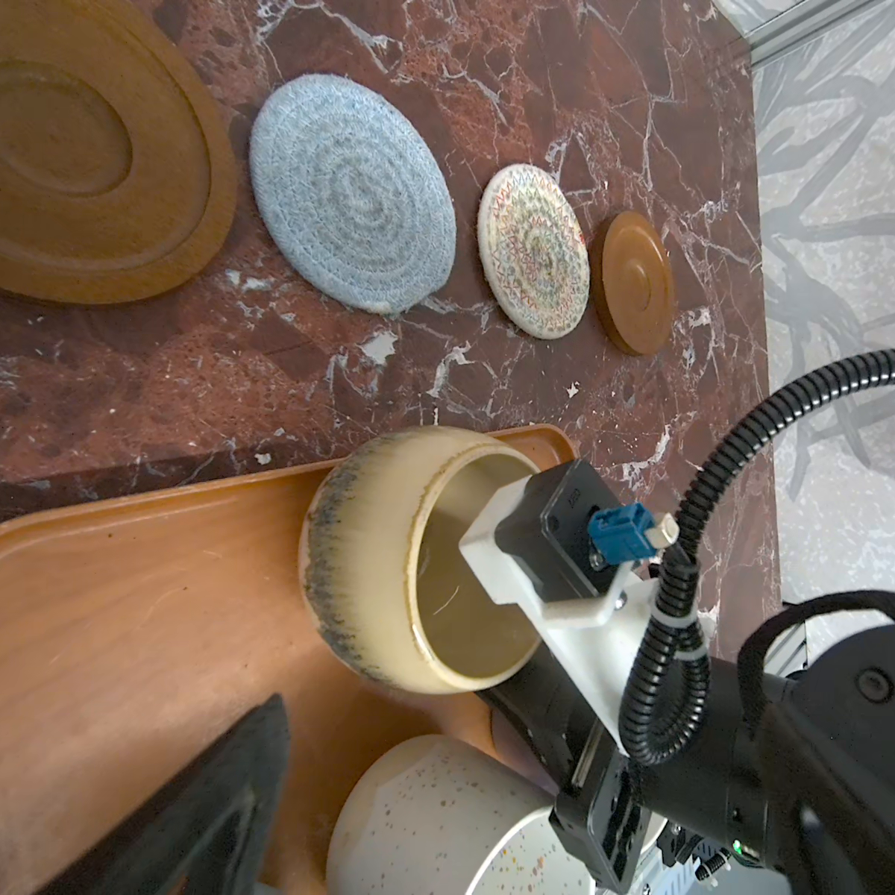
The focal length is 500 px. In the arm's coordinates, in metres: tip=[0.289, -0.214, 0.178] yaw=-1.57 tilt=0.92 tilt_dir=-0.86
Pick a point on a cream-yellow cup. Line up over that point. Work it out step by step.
Cream-yellow cup: pixel (365, 557)
Spot straight below the gripper: (237, 600)
Error right in the picture ≈ 0.016 m
Error up in the picture ≈ 0.022 m
Picture right, in the arm's axes = (cos(yaw), sin(yaw)) = (cos(-1.57), sin(-1.57)) = (0.001, -1.000)
Picture up, in the arm's axes = (-sin(yaw), cos(yaw)) = (1.000, 0.001)
Move = error right * picture right + error up * picture up = 0.016 * (0.001, -1.000) + 0.022 * (1.000, 0.001) = (0.022, -0.016) m
New position = tip + move = (0.289, -0.214) + (0.022, -0.016) = (0.311, -0.230) m
Distance to move = sqrt(0.022^2 + (-0.016)^2) = 0.027 m
Lined up already (within 0.02 m)? 0.027 >= 0.02, so no
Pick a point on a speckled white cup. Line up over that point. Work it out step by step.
Speckled white cup: pixel (426, 814)
Spot straight below the gripper: (237, 600)
Error right in the picture ≈ 0.056 m
Error up in the picture ≈ -0.080 m
Picture right, in the arm's axes = (cos(yaw), sin(yaw)) = (cos(-1.57), sin(-1.57)) = (0.001, -1.000)
Picture up, in the arm's axes = (-sin(yaw), cos(yaw)) = (1.000, 0.001)
Move = error right * picture right + error up * picture up = 0.056 * (0.001, -1.000) + (-0.080) * (1.000, 0.001) = (-0.080, -0.056) m
New position = tip + move = (0.289, -0.214) + (-0.080, -0.056) = (0.209, -0.270) m
Distance to move = sqrt((-0.080)^2 + (-0.056)^2) = 0.098 m
Lined up already (within 0.02 m)? 0.098 >= 0.02, so no
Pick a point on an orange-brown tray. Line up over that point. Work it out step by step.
Orange-brown tray: pixel (118, 619)
Spot straight below the gripper: (237, 600)
Error right in the picture ≈ -0.039 m
Error up in the picture ≈ -0.001 m
Picture right, in the arm's axes = (cos(yaw), sin(yaw)) = (cos(-1.57), sin(-1.57)) = (0.001, -1.000)
Picture up, in the arm's axes = (-sin(yaw), cos(yaw)) = (1.000, 0.001)
Move = error right * picture right + error up * picture up = -0.039 * (0.001, -1.000) + (-0.001) * (1.000, 0.001) = (-0.001, 0.039) m
New position = tip + move = (0.289, -0.214) + (-0.001, 0.039) = (0.288, -0.175) m
Distance to move = sqrt((-0.001)^2 + 0.039^2) = 0.039 m
Lined up already (within 0.02 m)? 0.039 >= 0.02, so no
